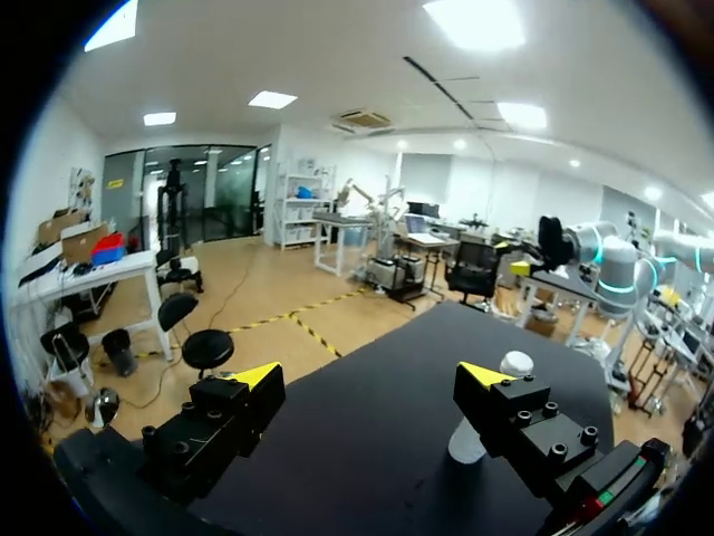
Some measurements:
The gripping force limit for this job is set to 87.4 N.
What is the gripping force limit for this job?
87.4 N
In this picture, how far from the camera is pixel (435, 188)? Answer in metres. Format: JSON
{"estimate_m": 3.22}
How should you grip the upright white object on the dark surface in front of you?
Line up a finger on each side of it and close gently so it doesn't tip over.
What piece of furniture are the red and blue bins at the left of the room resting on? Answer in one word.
Table
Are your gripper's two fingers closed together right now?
No, the two fingers are apart.
